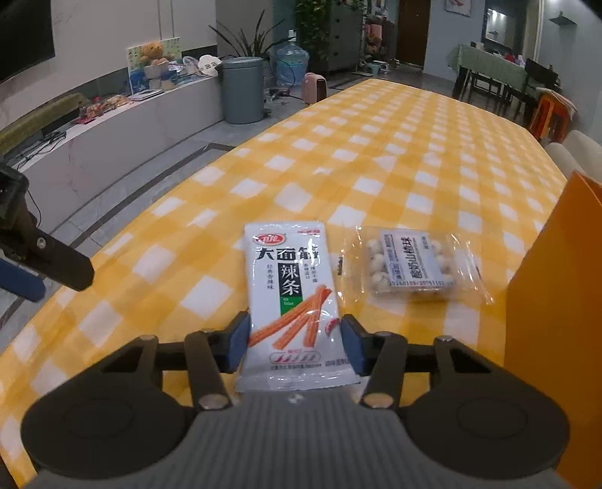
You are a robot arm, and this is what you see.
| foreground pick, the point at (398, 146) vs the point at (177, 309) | The point at (177, 309) |
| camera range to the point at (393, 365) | 71 millimeters |
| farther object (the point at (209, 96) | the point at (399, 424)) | The point at (209, 96) |
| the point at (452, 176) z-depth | 298 millimeters |
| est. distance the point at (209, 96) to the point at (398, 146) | 1439 millimeters |
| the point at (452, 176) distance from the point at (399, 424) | 329 millimeters |
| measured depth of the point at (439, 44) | 3182 millimeters |
